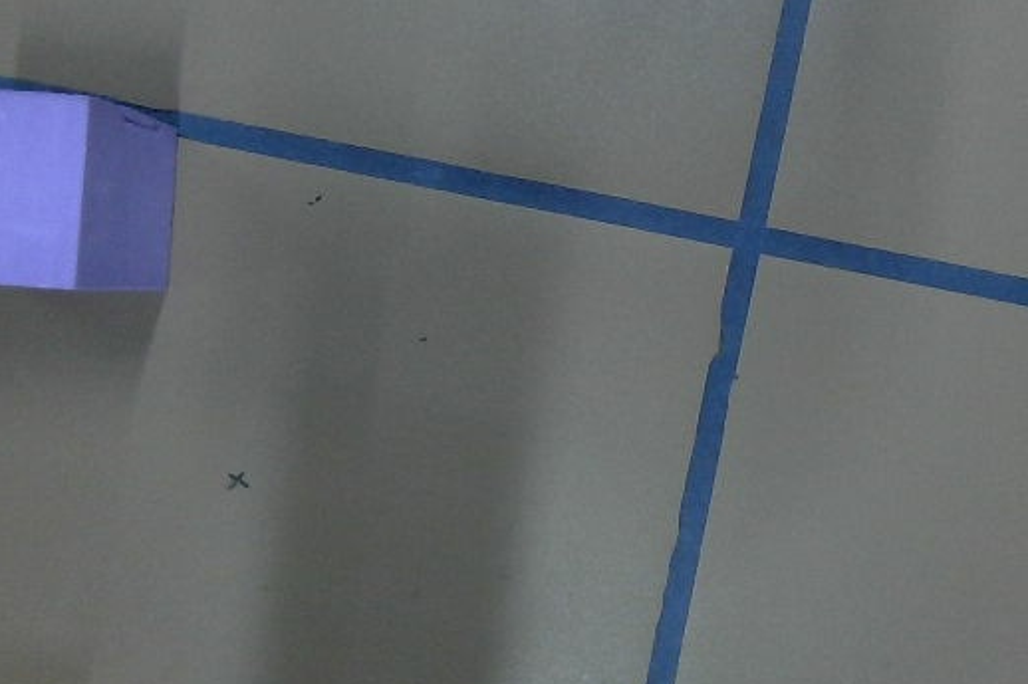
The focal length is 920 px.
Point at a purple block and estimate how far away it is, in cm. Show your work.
Position in the image: (62, 177)
Edge pixels: (54, 288), (65, 96)
Size in the image = √((65 − 54)² + (288 − 96)²) = 192 px
Real size ≈ 5.9 cm
Distance = focal length × real size ÷ size in the image = 920 × 5.9 ÷ 192 = 28.3 cm
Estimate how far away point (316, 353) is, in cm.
33.7
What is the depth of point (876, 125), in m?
0.336
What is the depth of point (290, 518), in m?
0.336
